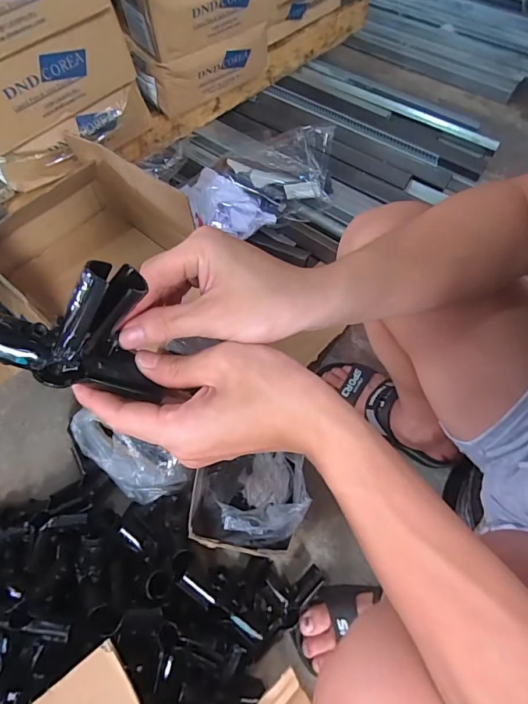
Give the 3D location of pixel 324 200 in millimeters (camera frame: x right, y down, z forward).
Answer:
(127, -332, 823)

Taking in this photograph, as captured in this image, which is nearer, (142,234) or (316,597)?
(316,597)

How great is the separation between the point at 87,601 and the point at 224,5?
98.1 cm

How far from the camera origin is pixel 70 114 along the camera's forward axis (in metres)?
0.66

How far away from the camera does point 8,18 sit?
1.599 ft

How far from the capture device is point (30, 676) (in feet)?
1.73

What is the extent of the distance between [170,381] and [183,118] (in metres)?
0.86

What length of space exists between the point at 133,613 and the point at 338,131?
102.6cm

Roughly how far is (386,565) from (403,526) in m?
0.02

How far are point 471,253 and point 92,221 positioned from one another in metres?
0.82

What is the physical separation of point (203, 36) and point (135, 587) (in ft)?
3.06

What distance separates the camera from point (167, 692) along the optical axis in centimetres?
54.5

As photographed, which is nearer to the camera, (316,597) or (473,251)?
(473,251)

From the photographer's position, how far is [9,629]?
1.741 ft

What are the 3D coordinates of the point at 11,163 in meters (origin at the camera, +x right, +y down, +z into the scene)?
(-0.463, -0.352, 0.683)

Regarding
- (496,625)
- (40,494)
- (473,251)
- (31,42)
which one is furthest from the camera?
(40,494)

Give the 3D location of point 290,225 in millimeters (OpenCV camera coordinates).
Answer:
(56, -285, 845)

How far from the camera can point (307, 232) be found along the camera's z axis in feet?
2.87

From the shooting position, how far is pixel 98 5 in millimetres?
548

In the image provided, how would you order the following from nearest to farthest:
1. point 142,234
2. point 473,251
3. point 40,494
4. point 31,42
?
point 473,251
point 31,42
point 40,494
point 142,234

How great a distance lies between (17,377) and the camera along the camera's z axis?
0.72 meters

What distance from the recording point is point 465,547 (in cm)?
23.8

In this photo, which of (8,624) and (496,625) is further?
(8,624)
